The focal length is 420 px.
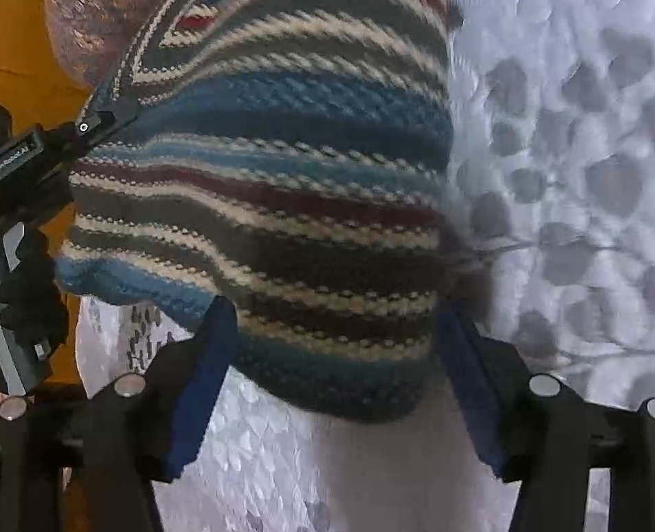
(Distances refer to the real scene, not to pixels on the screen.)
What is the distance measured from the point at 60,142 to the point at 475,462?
272mm

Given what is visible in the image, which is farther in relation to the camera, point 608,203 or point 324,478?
point 324,478

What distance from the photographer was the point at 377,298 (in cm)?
14.2

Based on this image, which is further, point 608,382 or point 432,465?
point 432,465

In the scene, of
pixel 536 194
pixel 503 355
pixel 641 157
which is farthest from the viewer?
pixel 536 194

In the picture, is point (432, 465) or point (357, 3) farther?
point (432, 465)

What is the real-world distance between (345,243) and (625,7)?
0.148m

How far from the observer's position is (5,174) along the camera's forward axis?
183mm

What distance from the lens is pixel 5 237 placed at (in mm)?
219

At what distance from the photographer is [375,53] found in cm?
13.4

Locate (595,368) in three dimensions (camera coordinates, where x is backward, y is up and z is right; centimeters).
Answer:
(-12.7, -4.1, 9.5)

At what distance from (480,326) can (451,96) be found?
10.6 centimetres

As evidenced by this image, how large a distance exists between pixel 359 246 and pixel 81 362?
816mm

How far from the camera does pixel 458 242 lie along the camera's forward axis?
0.582ft

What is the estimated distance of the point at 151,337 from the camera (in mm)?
422

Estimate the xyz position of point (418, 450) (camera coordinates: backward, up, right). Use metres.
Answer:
(-0.180, -0.087, 0.041)

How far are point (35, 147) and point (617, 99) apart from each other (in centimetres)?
28.4

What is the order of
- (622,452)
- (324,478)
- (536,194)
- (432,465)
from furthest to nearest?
1. (324,478)
2. (432,465)
3. (536,194)
4. (622,452)

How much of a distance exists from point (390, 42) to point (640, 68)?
0.099m

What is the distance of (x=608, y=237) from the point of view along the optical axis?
0.126 meters

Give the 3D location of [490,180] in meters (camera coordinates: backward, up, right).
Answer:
(-0.165, 0.035, 0.069)

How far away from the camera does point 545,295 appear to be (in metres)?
0.145

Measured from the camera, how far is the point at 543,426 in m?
0.069
